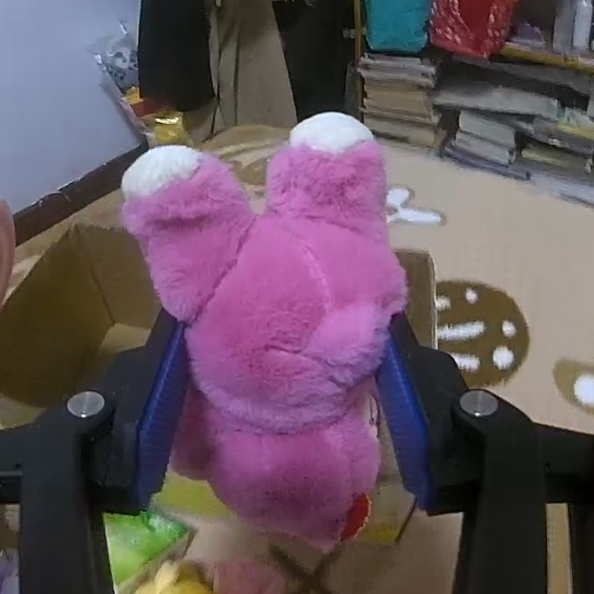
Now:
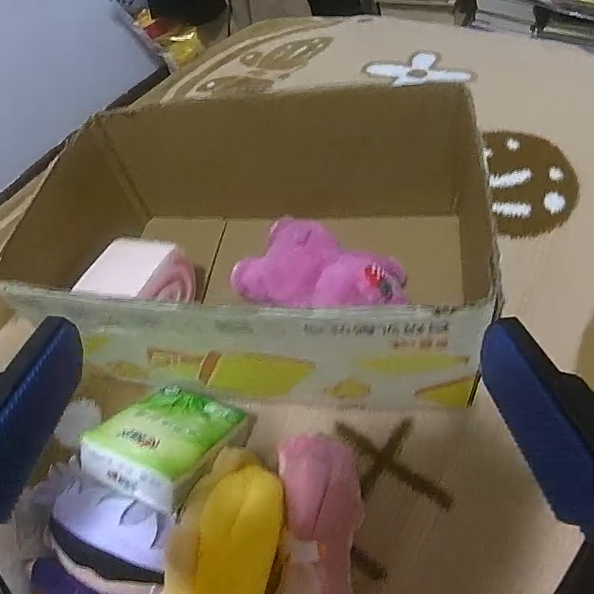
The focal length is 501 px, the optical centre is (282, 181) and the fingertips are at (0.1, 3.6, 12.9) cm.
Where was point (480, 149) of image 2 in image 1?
[434, 310]
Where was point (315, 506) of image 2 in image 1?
out of view
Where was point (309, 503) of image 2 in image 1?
out of view
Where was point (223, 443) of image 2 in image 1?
[165, 555]
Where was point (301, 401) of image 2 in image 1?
[240, 523]
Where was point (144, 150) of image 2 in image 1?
[116, 261]
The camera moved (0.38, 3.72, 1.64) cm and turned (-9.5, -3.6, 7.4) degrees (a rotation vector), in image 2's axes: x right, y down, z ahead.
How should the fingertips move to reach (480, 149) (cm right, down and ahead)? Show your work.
Same point in image 1: (434, 310)
Lens distortion: too large to triangulate
Depth by eye ≈ 21.5 cm
Right of the camera ≈ 9.0 cm
Down from the camera ≈ -1.5 cm
From the fingertips = (right, down, depth) - fingertips = (9.0, -1.5, 21.5) - (0.1, 3.6, 12.9) = (8.9, -5.1, 8.6) cm
Between the fingers? no
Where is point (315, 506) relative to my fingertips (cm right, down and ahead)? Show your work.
Same point in image 1: out of view, so can't triangulate
Depth by eye ≈ 18.1 cm
Right of the camera ≈ 1.4 cm
Down from the camera ≈ 13.9 cm
From the fingertips = (right, down, depth) - fingertips = (1.4, 13.9, 18.1) - (0.1, 3.6, 12.9) = (1.3, 10.3, 5.2) cm
Between the fingers? no
